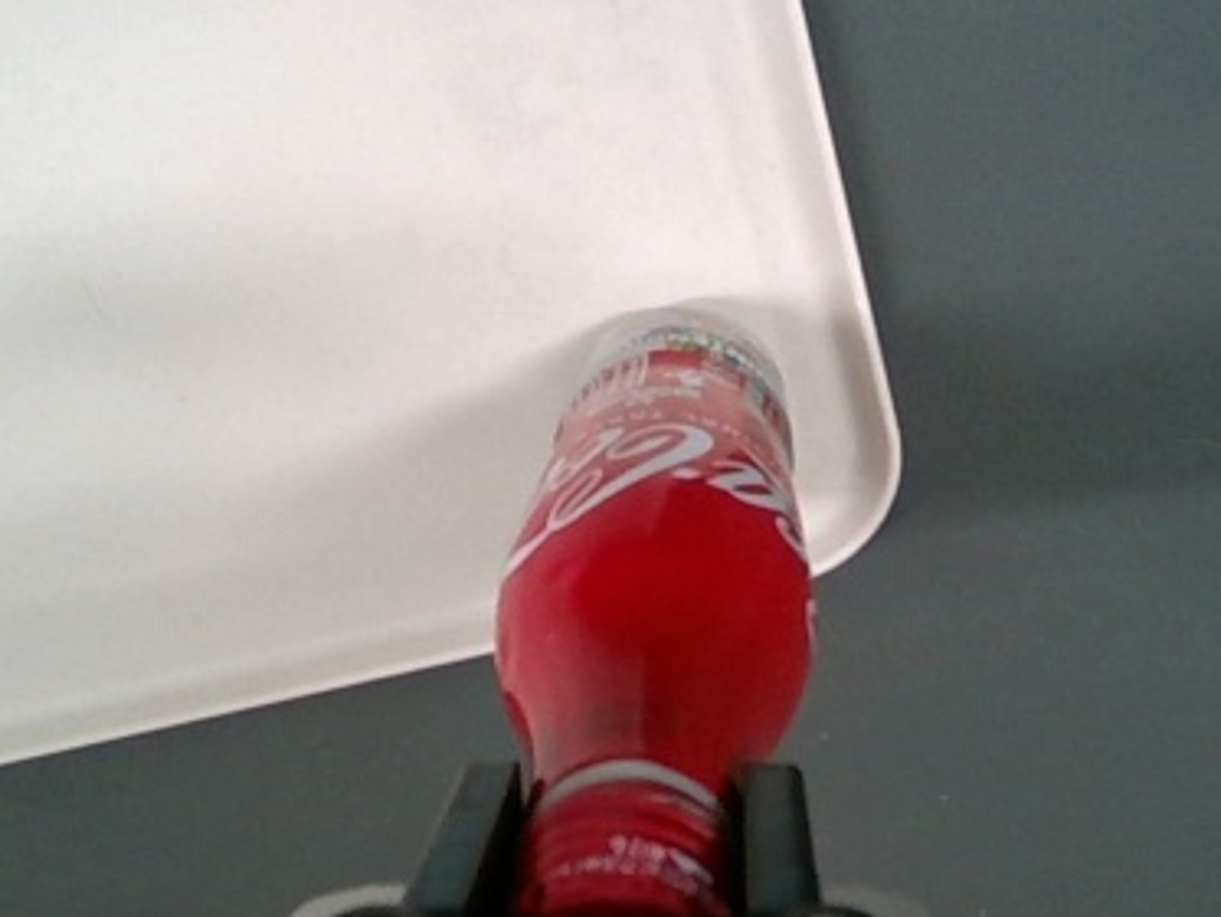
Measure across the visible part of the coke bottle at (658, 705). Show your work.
Physical size ≈ 4.4 cm
Opposite edges: (505, 705), (797, 705)
Apparent size = 797 - 505 = 292 px
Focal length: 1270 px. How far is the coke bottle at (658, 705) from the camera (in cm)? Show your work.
Distance = focal length · physical size / apparent size = 1270 · 4.4 / 292 = 19.1 cm
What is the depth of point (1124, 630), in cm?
34.5
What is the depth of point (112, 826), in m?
0.367
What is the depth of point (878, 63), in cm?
28.8
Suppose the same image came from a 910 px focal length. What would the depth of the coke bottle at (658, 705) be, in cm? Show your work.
Distance = focal length · physical size / apparent size = 910 · 4.4 / 292 = 13.7 cm
